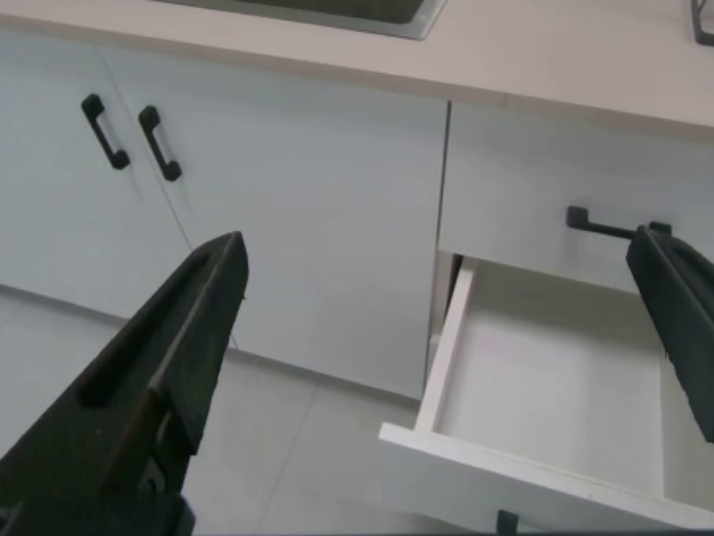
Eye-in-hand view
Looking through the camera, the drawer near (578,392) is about 67.7 cm away.
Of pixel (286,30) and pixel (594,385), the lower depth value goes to pixel (286,30).
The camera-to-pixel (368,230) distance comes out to 62.7 cm.
